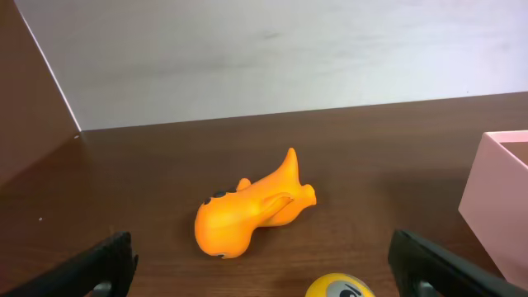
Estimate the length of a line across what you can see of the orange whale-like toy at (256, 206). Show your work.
Physical size ≈ 12.9 cm
Edges: (198, 243), (299, 180)
Apparent size = √((299 - 198)² + (243 - 180)²) = 119 px
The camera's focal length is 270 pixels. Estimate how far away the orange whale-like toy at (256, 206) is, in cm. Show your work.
Depth = focal length · physical size / apparent size = 270 · 12.9 / 119 = 29.3 cm
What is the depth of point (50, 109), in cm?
62.1
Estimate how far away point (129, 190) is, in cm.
43.4
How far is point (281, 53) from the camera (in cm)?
56.3
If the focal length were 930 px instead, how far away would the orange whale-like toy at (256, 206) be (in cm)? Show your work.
Depth = focal length · physical size / apparent size = 930 · 12.9 / 119 = 100.8 cm
